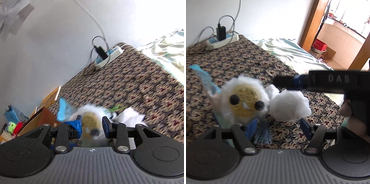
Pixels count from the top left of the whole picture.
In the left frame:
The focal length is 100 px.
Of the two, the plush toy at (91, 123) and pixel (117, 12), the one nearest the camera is the plush toy at (91, 123).
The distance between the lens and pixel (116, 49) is 517mm.
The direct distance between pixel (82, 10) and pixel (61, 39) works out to 248mm.
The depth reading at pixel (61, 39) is 641mm.
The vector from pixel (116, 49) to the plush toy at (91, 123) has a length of 433mm.
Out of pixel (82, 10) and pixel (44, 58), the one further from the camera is pixel (44, 58).
